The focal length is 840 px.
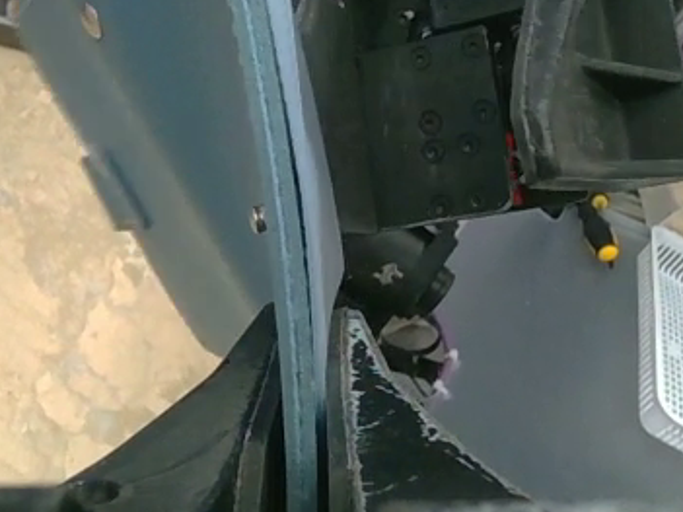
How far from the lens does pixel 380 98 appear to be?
0.228 meters

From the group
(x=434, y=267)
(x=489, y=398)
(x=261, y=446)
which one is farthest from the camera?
(x=489, y=398)

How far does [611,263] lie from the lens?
0.904 meters

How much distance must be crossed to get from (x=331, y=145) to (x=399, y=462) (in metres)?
0.134

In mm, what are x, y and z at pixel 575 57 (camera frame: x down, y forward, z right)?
(-42, 172, 49)

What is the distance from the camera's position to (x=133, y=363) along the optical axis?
58.0 centimetres

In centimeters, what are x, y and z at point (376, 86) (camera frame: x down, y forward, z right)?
(-4.7, 22.8, 1.0)

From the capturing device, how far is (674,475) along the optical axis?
736mm

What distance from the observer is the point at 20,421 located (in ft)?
1.709

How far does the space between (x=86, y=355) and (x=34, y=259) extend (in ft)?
0.277

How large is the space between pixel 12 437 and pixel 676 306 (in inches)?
26.12

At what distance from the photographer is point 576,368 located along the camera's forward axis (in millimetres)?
769

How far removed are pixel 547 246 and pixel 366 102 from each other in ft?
2.225

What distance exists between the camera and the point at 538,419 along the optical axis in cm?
70.7

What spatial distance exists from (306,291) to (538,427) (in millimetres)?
636

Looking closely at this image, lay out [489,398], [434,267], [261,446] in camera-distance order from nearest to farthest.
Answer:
[261,446] < [434,267] < [489,398]

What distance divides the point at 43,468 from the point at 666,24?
0.444 meters

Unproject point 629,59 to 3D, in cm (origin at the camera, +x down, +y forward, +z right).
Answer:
(-4.7, 19.3, 6.8)

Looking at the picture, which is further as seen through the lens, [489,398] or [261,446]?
[489,398]

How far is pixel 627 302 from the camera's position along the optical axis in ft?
2.854

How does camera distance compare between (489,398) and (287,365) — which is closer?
(287,365)

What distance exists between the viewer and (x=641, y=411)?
76.5 centimetres
